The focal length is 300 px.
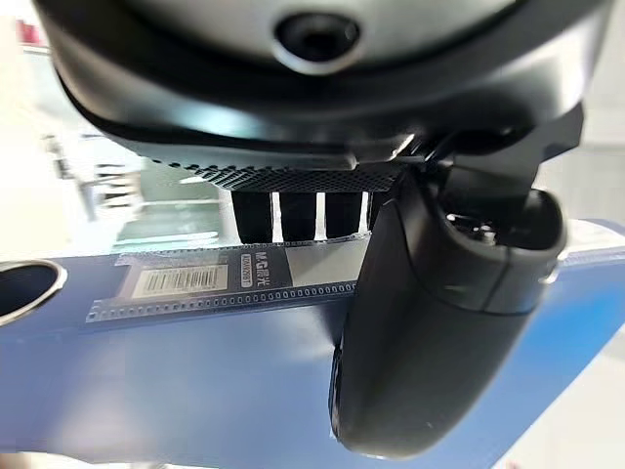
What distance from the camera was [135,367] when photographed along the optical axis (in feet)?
0.36

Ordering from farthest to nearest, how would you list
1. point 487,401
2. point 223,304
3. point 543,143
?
point 487,401 > point 223,304 > point 543,143

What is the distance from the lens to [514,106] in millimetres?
54

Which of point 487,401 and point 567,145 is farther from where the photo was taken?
point 487,401

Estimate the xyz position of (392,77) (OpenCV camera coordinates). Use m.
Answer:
(0.011, -0.029, 0.051)

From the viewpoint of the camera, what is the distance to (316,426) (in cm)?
13.6

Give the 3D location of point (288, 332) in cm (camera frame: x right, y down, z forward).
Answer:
(-1.3, 3.0, 10.3)

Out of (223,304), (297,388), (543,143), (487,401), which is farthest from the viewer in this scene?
(487,401)

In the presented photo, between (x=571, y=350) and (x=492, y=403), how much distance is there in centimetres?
4.6

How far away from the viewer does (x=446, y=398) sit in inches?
3.20

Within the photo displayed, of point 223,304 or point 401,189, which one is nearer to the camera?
point 401,189

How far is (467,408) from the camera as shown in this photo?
86 millimetres

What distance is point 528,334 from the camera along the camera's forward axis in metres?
0.12

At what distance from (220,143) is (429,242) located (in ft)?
0.16

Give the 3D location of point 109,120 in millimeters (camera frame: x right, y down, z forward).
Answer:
(-45, -26, 62)

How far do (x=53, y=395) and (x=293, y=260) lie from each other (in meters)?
0.10

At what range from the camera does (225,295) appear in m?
0.10

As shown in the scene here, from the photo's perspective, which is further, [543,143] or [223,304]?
[223,304]

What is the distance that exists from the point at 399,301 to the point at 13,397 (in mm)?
148

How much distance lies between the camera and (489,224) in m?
0.07

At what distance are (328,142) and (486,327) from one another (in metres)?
0.05

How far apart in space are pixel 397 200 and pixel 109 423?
14.6 cm

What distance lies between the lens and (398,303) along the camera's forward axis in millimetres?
68
